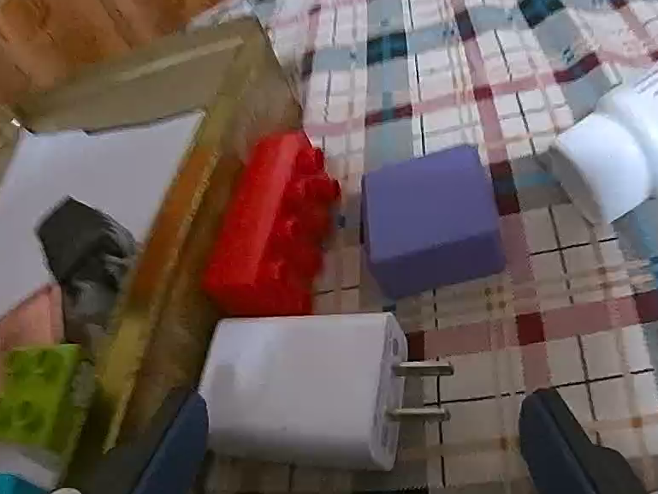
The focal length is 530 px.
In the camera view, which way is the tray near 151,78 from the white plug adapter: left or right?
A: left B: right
A: left
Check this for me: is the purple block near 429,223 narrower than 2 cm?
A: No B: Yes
A: No
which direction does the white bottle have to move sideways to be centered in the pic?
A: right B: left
B: left
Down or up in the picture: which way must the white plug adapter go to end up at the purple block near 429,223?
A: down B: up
B: up
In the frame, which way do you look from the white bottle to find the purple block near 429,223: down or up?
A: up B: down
B: down
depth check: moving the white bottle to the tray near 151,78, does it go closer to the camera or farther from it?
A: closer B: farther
B: farther
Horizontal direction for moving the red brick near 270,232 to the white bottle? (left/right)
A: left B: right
B: right
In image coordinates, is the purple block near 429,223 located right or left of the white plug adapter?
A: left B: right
B: right
